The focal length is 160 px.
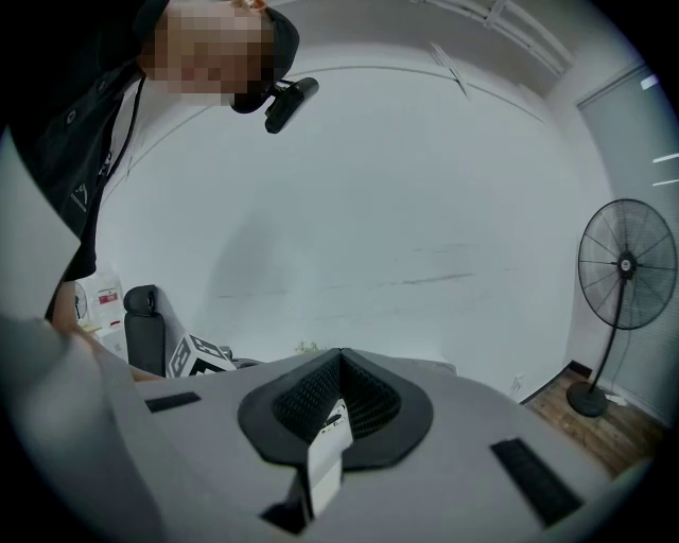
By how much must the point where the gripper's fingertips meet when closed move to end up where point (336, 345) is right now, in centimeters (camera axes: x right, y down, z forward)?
(-0.8, 22.5, 45.5)

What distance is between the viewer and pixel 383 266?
0.539m

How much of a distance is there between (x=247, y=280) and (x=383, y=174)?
2.114ft

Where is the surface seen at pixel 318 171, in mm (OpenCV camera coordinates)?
(-81, -363, 528)

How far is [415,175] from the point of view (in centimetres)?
51.2

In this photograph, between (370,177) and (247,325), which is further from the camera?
(247,325)

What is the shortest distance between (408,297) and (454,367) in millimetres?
270

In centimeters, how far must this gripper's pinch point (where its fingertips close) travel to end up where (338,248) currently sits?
45.4

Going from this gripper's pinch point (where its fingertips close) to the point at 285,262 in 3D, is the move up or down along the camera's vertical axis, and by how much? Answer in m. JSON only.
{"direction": "up", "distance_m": 0.081}

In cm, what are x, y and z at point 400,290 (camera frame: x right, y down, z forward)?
(21.0, 6.9, 54.1)

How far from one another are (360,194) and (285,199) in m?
0.269

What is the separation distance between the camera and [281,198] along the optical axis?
0.540m

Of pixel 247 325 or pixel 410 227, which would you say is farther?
pixel 247 325

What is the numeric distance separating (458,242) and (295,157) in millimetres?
700

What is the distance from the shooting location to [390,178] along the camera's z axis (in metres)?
0.518

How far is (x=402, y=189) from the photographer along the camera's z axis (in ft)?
1.700

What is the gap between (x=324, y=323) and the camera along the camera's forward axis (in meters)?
0.561

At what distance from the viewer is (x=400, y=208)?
52.3 cm

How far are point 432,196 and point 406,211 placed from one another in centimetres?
12.3

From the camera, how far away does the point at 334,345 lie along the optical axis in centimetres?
56.2

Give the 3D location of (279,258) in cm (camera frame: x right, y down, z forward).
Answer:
(-22.1, -4.4, 55.4)

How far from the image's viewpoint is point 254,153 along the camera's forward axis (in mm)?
533

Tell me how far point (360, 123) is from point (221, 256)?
78.1 centimetres

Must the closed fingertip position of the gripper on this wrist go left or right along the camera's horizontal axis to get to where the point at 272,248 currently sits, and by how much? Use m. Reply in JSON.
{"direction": "left", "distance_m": 0.243}
